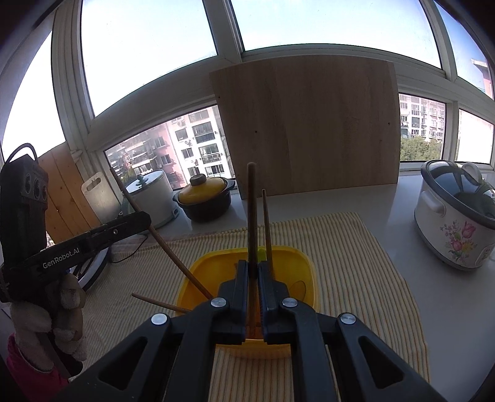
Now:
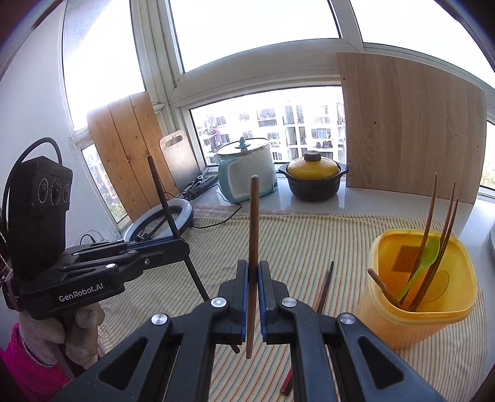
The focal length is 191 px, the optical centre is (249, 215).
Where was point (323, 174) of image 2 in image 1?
[210, 195]
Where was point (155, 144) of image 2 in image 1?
[78, 191]
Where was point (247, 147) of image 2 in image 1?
[146, 182]
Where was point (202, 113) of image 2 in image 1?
[115, 153]
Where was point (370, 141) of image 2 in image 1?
[254, 151]
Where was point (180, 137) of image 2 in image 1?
[99, 179]
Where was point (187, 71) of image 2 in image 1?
[96, 116]
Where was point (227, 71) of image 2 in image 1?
[124, 112]
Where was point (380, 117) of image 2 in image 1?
[259, 125]
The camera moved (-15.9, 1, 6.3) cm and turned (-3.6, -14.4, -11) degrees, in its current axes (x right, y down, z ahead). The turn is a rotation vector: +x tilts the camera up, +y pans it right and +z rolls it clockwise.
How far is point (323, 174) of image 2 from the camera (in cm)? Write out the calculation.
In image 1: (210, 195)
Lens distortion: too large to triangulate
Depth ≈ 45.0 cm
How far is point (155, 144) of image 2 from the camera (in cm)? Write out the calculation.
In image 1: (78, 191)
Lens distortion: too large to triangulate
Depth ≈ 60.6 cm
